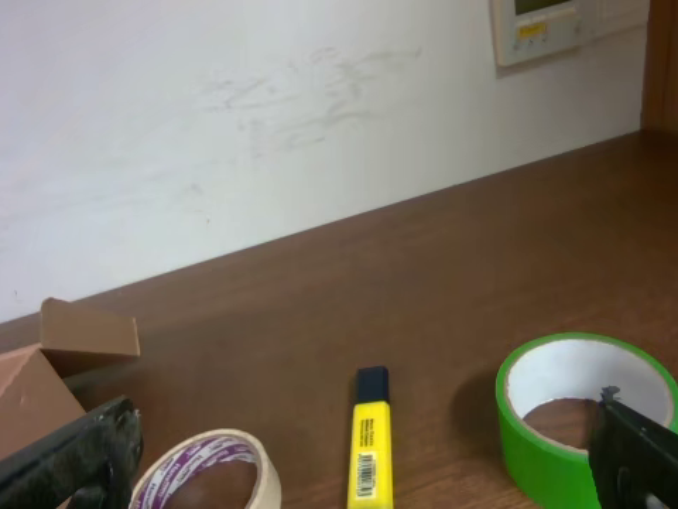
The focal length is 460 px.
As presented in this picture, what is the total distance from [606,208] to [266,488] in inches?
17.30

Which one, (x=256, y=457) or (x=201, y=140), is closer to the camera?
(x=256, y=457)

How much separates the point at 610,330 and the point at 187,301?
43.6 cm

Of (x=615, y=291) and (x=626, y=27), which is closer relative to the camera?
(x=615, y=291)

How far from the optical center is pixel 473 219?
0.539m

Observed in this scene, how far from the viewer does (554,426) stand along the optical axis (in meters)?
0.273

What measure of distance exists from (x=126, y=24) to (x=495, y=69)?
0.441 m

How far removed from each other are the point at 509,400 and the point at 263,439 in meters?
0.179

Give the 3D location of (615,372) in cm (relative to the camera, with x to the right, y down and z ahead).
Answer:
(16.0, 6.8, 25.5)

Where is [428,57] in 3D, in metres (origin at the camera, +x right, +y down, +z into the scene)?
(0.113, -0.247, 0.566)

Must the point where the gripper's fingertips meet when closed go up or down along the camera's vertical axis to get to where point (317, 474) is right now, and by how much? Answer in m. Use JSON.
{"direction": "down", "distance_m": 0.105}

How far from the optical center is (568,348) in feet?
0.868

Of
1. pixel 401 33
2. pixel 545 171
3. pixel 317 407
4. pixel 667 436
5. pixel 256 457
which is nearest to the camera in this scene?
pixel 667 436

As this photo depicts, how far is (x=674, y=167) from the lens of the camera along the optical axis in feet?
1.718

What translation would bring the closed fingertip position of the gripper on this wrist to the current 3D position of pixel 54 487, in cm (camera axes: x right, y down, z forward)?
(-4.9, 0.1, -2.2)

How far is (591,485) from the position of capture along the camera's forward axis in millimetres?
204

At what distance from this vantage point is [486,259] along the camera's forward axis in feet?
1.500

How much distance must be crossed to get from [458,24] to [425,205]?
0.227 meters

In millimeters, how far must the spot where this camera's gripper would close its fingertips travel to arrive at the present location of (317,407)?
260

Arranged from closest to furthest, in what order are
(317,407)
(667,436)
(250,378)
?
(667,436) < (317,407) < (250,378)

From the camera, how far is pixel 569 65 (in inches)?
23.53

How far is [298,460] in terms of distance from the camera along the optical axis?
30.5 cm

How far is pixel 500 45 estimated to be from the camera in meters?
0.565

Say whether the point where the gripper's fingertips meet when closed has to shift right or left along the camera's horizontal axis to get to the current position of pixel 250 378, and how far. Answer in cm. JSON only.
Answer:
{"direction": "left", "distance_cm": 7.9}

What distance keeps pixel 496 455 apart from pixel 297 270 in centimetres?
32.5

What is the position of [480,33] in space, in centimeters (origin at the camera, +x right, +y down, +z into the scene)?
(17.9, -27.8, 56.2)

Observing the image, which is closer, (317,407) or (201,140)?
(317,407)
